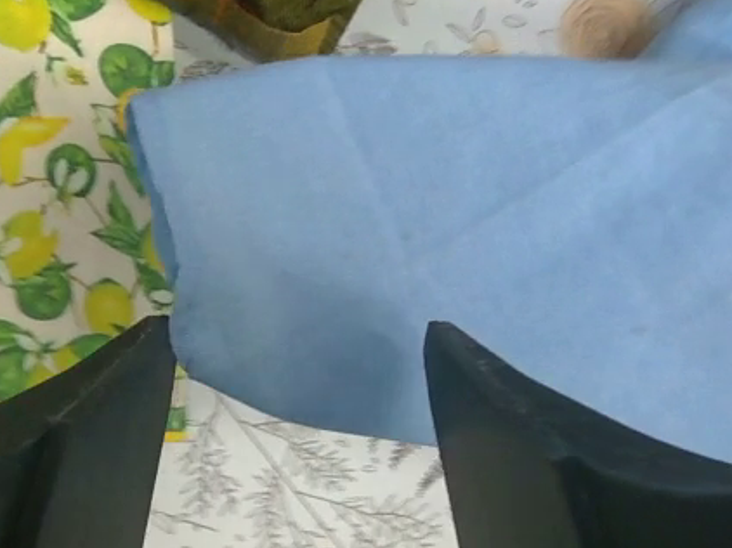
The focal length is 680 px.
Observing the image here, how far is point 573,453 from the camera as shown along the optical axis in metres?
0.080

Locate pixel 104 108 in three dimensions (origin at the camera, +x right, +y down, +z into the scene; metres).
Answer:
(-0.089, -0.057, 0.224)

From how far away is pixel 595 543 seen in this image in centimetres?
6.9

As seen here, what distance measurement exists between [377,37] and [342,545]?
0.212 m

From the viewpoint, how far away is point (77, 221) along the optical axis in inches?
9.27

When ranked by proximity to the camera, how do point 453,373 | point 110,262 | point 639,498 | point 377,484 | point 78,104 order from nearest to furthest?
1. point 639,498
2. point 453,373
3. point 78,104
4. point 110,262
5. point 377,484

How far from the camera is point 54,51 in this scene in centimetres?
21.5

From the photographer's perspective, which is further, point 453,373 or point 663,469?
point 453,373

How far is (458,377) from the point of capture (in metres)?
0.124

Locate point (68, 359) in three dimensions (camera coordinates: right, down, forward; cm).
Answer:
(-11.0, 3.2, 24.4)

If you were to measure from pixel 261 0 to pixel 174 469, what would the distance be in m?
0.184

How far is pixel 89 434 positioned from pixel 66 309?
16.2 centimetres

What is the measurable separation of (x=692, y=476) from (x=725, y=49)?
250 millimetres

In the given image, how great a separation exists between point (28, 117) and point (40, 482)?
0.594 ft

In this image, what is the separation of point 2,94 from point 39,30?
0.025 metres

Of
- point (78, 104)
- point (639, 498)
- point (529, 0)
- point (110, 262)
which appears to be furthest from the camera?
point (529, 0)

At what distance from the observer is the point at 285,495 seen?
287 mm

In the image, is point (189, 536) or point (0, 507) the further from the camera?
point (189, 536)

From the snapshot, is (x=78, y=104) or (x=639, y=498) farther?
(x=78, y=104)

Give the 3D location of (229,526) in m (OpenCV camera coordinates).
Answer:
(-0.057, 0.106, 0.284)

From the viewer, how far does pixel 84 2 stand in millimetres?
215

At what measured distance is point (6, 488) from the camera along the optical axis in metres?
0.068

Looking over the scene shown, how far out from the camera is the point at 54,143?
0.225 meters
